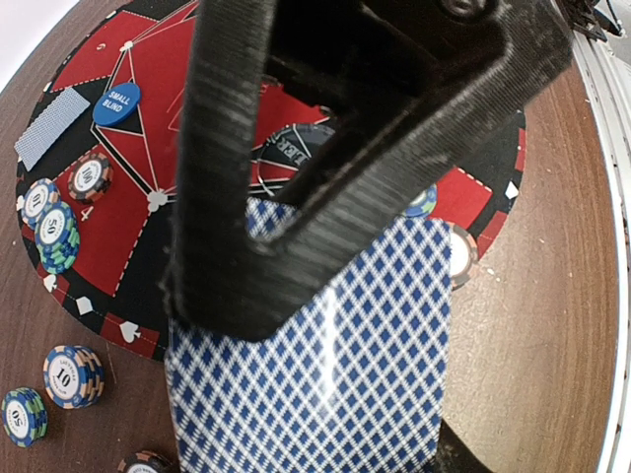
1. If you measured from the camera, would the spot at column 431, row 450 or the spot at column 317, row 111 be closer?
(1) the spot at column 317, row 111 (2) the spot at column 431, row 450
2
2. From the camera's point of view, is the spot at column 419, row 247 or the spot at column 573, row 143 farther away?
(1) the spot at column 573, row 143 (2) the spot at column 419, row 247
1
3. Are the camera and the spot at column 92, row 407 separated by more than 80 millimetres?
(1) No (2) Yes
2
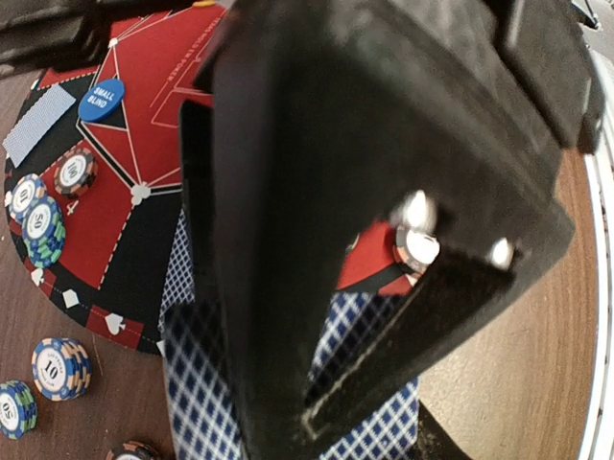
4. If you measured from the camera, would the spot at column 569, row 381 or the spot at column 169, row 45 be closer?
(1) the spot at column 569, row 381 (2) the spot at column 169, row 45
1
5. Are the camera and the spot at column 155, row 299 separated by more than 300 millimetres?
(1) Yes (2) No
2
